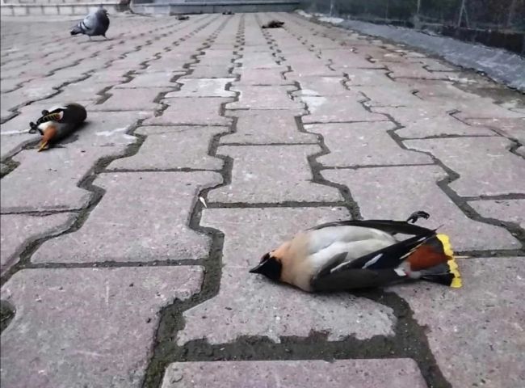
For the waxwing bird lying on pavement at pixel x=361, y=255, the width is 7 cm.
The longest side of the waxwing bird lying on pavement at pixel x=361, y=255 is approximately 20 cm.
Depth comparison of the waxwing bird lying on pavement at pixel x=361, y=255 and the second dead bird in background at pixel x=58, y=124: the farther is the second dead bird in background.
